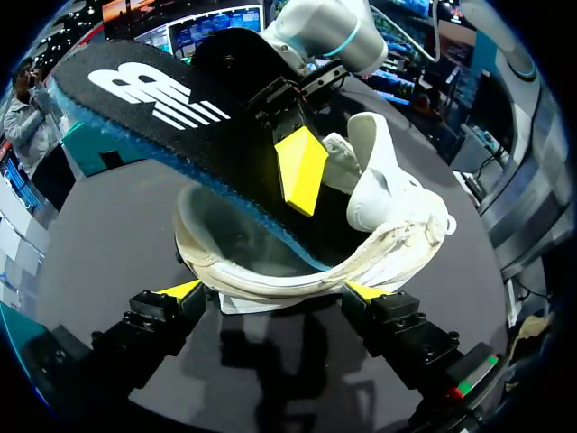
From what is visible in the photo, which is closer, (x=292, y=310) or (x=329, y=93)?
(x=329, y=93)

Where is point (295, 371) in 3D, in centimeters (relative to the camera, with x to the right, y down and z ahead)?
(1.2, 14.2, 13.2)

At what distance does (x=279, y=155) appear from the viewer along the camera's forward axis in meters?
0.10

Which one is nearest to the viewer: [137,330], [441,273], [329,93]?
[137,330]

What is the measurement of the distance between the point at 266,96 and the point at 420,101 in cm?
394.2

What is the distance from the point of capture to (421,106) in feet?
7.75

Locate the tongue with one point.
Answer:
(379, 172)

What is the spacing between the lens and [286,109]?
11.6 centimetres

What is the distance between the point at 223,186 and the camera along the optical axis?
0.06 m

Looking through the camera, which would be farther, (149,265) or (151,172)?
(151,172)

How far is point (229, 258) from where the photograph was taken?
0.361ft

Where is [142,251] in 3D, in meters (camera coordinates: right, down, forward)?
(-0.180, 0.045, 0.195)

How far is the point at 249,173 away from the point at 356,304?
85 mm

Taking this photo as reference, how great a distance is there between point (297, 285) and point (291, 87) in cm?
13.1

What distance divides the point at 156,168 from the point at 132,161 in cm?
9.1

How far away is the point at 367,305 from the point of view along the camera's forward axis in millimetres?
79

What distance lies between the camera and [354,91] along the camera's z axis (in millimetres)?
518

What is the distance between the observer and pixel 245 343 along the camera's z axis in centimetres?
14.7
